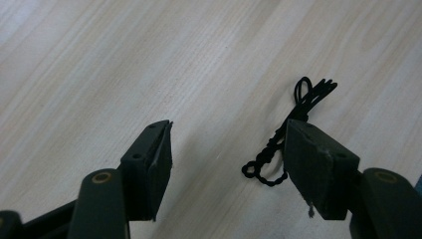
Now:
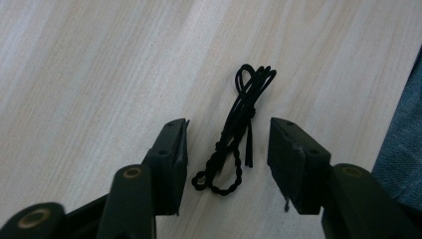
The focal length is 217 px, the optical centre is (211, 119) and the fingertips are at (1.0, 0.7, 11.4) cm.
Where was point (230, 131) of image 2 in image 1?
[282, 131]
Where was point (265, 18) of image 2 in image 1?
[326, 42]
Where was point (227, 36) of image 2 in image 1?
[291, 51]
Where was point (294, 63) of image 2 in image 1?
[347, 84]
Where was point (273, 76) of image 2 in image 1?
[332, 88]
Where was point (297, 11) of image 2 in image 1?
[355, 41]
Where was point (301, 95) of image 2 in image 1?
[349, 112]
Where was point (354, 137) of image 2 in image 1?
[396, 160]
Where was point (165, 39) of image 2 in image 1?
[238, 44]
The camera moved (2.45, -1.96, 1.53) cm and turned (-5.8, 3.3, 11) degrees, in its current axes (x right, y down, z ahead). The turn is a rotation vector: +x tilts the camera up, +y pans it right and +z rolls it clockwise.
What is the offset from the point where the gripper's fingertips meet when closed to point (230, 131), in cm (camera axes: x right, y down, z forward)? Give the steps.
Match in image 1: (282, 131)
Lens distortion: small
With the camera's turn undone = (282, 131) rotated by (5.8, -3.3, -11) degrees = (268, 97)
Shift in x = 268 - 230 = 38 px
Pixels from centre = 268 - 211 = 57 px
Depth = (focal length · move right - pixels from centre · move ahead) / shift = (217 · 2.45 - 57 · 1.53) / 38 = (531.65 - 87.21) / 38 = 444.44 / 38 = 11.7 cm
Right of the camera = (x - centre x) · depth / focal length = (230 - 211) · 11.7 / 217 = 1.0 cm
Down from the camera = (y - centre y) · depth / focal length = (131 - 119) · 11.7 / 217 = 0.6 cm
Offset = (right, down, depth) - fingertips = (1.0, 0.6, 11.7) - (1.0, 0.7, 11.4) = (0.0, -0.1, 0.3) cm
Between the fingers? yes
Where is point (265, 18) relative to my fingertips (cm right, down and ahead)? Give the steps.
Match in image 1: (326, 42)
Lens distortion: small
With the camera's turn undone = (326, 42) rotated by (5.8, -3.3, -11) degrees = (296, -1)
Shift in x = 296 - 265 = 31 px
Pixels from centre = 296 - 211 = 85 px
Depth = (focal length · move right - pixels from centre · move ahead) / shift = (217 · 2.45 - 85 · 1.53) / 31 = (531.65 - 130.05) / 31 = 401.6 / 31 = 13.0 cm
Right of the camera = (x - centre x) · depth / focal length = (265 - 211) · 13.0 / 217 = 3.2 cm
Down from the camera = (y - centre y) · depth / focal length = (18 - 119) · 13.0 / 217 = -6.1 cm
Offset = (right, down, depth) - fingertips = (3.2, -6.1, 13.0) - (1.0, 0.7, 11.4) = (2.2, -6.8, 1.6) cm
Between the fingers? no
